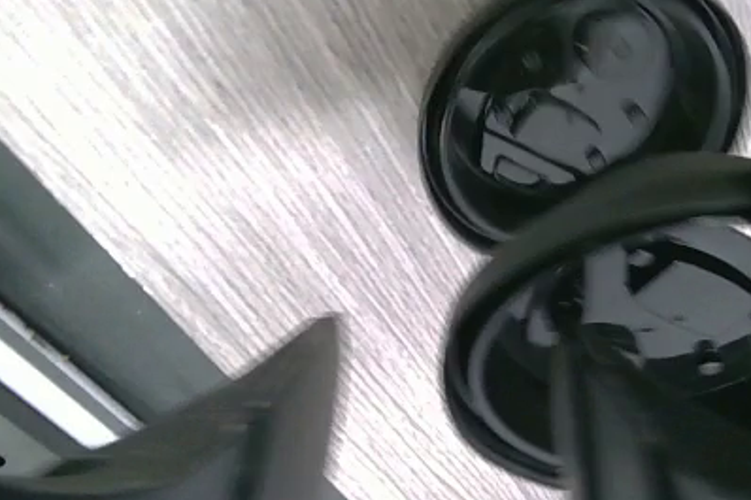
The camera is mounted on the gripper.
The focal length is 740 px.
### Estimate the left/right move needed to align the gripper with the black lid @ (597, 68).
40 millimeters right

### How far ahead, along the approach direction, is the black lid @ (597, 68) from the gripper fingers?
approximately 89 millimeters

